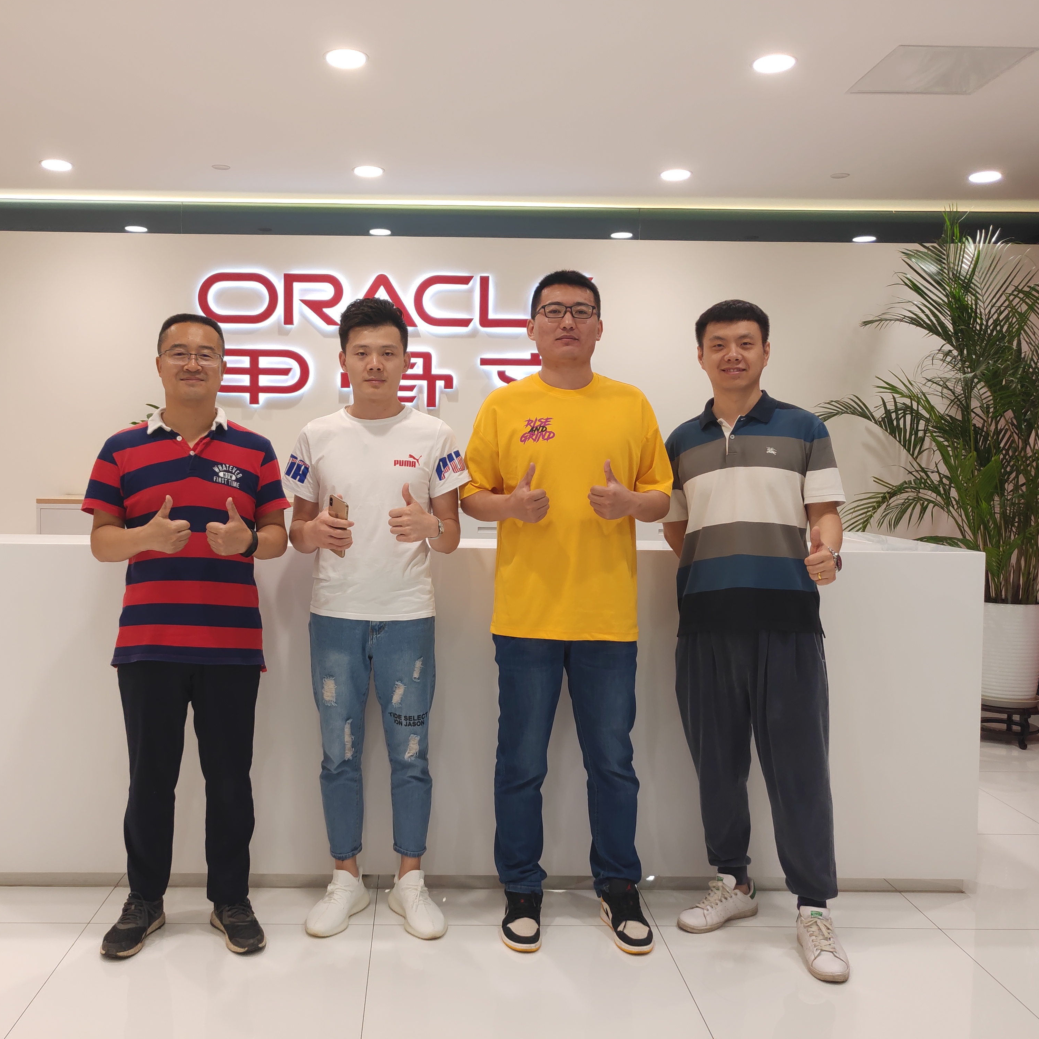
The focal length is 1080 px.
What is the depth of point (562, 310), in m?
2.892
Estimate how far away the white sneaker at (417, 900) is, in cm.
310.6
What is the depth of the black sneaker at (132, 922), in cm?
298.6
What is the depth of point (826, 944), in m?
2.828
